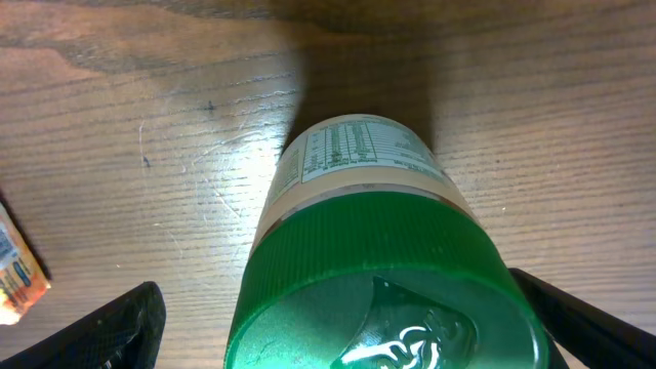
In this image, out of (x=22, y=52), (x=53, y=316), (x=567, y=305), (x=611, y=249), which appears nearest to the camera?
(x=567, y=305)

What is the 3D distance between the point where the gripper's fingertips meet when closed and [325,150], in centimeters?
4.5

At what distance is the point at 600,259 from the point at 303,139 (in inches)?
6.16

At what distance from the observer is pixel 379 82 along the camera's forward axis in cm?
12.2

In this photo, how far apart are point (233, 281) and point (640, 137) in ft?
0.617

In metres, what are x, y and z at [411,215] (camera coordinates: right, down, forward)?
(0.018, 0.007, 0.068)

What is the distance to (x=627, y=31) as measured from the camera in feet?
0.371

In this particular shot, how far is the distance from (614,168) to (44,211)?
24.9cm

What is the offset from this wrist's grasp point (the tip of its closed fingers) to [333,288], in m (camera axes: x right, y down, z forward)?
(0.002, -0.016, -0.035)

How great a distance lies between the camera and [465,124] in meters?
0.129

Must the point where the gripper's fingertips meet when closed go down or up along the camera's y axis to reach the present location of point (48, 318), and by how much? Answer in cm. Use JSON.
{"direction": "down", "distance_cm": 4.0}

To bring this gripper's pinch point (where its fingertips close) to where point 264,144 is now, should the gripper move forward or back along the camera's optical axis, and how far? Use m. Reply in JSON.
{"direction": "forward", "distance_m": 0.039}

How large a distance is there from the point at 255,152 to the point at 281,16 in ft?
0.169

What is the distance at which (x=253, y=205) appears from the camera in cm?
14.7

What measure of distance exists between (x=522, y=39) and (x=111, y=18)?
14.2cm

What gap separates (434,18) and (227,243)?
0.127 meters

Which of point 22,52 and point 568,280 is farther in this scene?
point 568,280

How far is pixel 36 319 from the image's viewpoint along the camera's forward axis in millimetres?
183

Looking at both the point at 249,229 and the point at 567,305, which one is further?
the point at 249,229

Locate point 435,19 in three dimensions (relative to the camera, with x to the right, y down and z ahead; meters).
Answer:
(0.037, -0.055, 0.112)

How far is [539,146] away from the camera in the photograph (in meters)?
0.133

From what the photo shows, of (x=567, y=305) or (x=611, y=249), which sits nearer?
(x=567, y=305)

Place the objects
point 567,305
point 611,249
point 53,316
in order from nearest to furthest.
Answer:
point 567,305 → point 611,249 → point 53,316

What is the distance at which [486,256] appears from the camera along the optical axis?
6.5 cm

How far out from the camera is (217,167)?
0.139 metres

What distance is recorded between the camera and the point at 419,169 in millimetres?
88

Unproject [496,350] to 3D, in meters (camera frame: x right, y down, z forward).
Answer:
(0.034, 0.034, 0.066)
